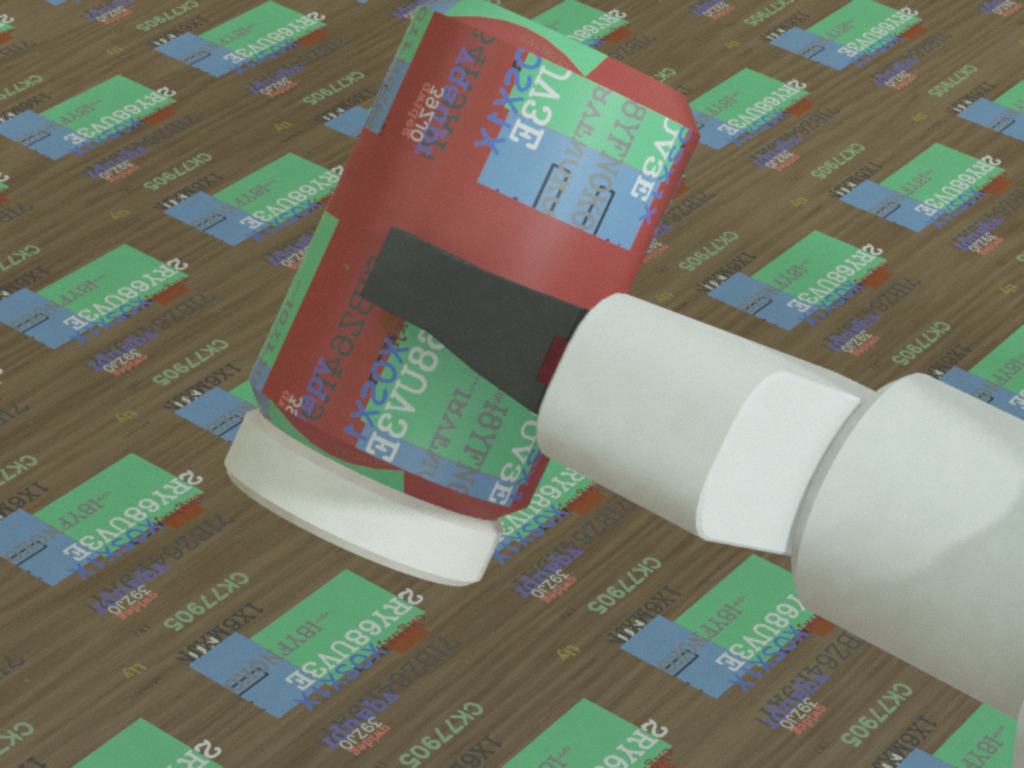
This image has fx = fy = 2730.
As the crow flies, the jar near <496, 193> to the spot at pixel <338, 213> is 3.7 centimetres.
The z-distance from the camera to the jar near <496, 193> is 53.3 centimetres.
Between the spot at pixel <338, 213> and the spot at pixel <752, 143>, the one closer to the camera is the spot at pixel <338, 213>.
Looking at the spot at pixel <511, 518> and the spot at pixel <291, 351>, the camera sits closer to the spot at pixel <291, 351>.
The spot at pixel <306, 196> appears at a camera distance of 206.5 centimetres.
